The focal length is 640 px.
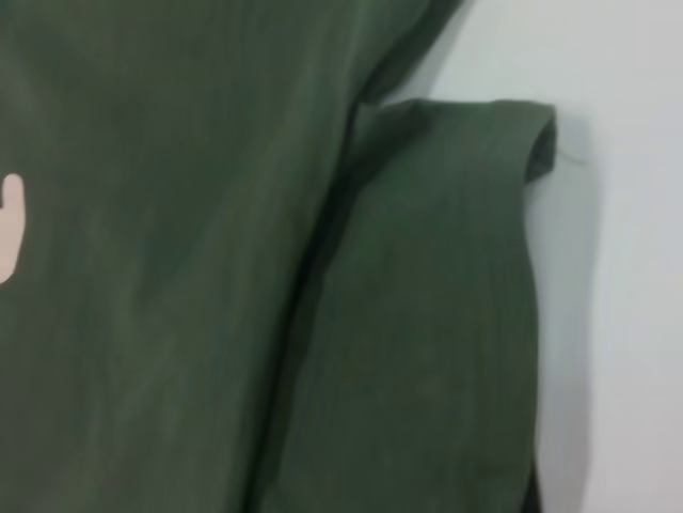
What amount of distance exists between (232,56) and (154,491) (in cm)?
17.3

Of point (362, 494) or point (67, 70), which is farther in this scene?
point (67, 70)

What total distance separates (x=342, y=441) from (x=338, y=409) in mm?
11

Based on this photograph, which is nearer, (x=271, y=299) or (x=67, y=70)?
(x=271, y=299)

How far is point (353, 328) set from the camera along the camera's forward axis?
0.750 feet

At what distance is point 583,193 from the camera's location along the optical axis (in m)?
0.22

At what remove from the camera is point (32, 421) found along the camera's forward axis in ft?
0.83

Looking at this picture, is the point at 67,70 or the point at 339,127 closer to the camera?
the point at 339,127

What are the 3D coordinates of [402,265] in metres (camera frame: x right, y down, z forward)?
(0.020, 0.002, 0.230)

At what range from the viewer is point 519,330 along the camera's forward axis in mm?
214

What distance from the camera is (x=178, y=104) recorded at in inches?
10.75

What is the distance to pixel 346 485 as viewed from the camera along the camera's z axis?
0.21 metres

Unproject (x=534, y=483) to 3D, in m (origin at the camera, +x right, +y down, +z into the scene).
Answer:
(0.059, 0.071, 0.206)

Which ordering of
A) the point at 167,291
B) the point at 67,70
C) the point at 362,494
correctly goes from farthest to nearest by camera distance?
the point at 67,70 > the point at 167,291 > the point at 362,494

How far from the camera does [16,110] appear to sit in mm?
296

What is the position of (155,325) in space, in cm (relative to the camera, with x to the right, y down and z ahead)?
(-7.3, 2.5, 24.6)

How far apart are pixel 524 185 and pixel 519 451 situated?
90mm

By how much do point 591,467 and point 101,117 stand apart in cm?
23.5

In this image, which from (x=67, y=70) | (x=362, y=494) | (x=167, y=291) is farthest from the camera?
(x=67, y=70)

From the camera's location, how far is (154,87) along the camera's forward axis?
0.28m

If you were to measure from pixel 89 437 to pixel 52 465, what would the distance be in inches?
0.72

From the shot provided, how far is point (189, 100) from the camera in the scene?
272mm

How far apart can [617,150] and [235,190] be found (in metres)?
0.14
